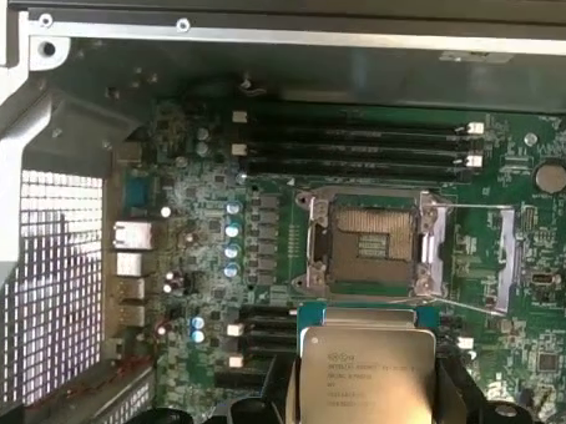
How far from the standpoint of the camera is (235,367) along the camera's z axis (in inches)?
13.11

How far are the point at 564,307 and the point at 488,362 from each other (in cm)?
6.2

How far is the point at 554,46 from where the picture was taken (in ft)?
0.551

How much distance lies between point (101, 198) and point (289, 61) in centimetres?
14.5

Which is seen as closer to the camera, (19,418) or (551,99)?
(19,418)

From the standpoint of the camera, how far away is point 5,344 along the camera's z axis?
0.206 m

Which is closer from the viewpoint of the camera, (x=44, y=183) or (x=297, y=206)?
(x=44, y=183)

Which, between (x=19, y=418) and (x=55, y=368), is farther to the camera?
(x=55, y=368)

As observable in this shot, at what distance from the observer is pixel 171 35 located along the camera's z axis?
0.600 feet

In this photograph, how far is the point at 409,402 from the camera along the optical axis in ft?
0.445

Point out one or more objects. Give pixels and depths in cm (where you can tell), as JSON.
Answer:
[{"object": "cpu", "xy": [367, 385], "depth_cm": 13.8}, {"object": "green motherboard", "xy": [526, 289]}]

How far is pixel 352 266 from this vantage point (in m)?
0.324

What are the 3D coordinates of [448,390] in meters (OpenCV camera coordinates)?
(0.044, 0.048, 0.125)

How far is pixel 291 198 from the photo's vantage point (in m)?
0.329

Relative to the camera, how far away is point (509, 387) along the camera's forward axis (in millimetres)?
313

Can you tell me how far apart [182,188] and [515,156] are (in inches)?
8.75

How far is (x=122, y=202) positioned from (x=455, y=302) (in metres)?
0.228

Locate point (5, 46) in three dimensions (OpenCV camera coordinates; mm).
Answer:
(-101, -60, 189)
